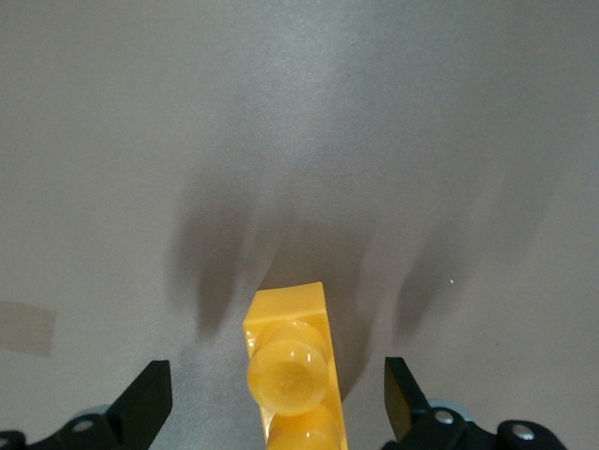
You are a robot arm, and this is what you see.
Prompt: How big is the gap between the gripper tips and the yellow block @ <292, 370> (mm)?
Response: around 52 millimetres

